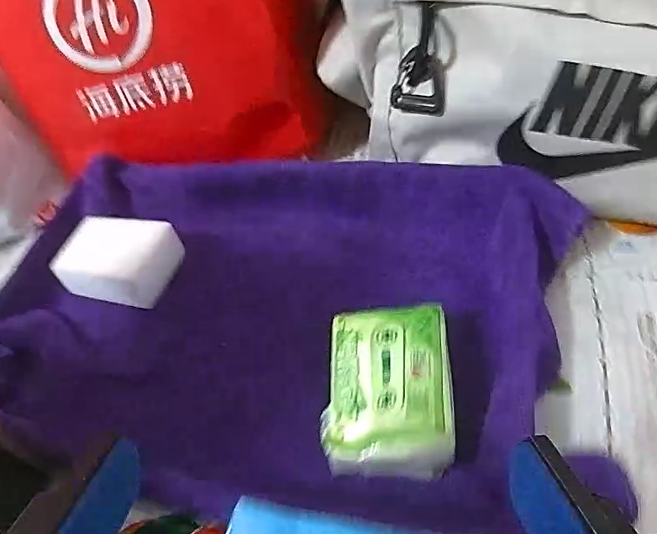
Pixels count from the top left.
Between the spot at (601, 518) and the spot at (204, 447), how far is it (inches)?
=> 7.9 in
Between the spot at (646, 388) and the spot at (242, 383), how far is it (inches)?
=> 8.0 in
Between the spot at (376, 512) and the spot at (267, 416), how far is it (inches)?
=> 3.0 in
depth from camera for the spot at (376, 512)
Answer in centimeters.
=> 18.7 cm
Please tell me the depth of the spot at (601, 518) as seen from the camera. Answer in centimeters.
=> 7.3 cm
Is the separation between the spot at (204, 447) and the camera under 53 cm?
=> yep
